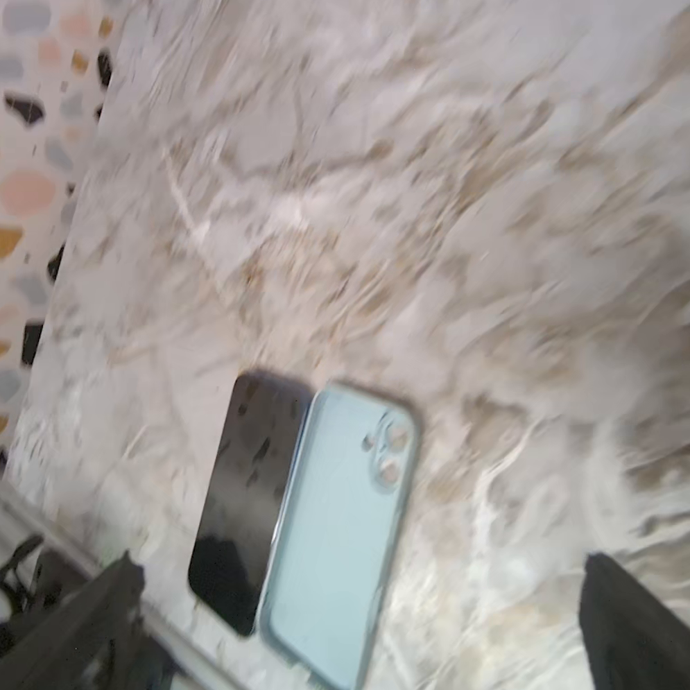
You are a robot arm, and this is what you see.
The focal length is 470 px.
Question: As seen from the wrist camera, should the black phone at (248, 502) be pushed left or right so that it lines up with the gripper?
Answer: right

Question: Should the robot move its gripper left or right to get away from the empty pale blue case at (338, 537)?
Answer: right

